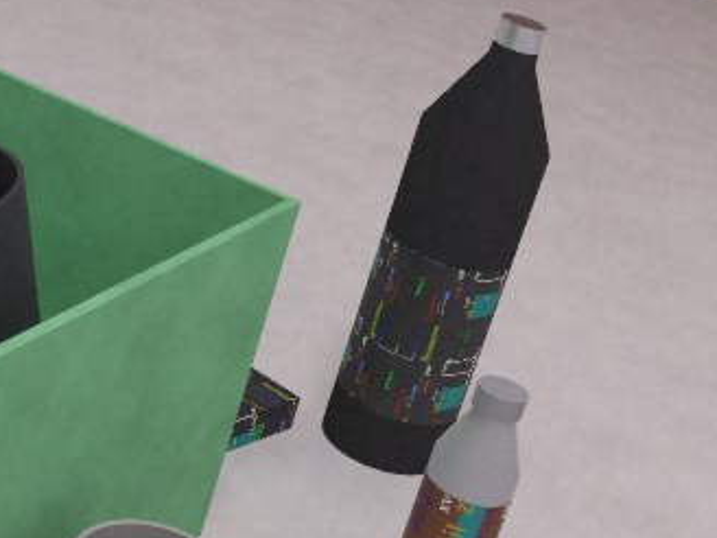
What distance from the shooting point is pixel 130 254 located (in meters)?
0.975

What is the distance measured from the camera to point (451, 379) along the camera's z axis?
1.130 meters

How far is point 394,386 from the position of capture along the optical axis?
1125 mm

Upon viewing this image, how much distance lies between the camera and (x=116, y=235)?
975 mm

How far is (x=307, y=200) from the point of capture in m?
1.577
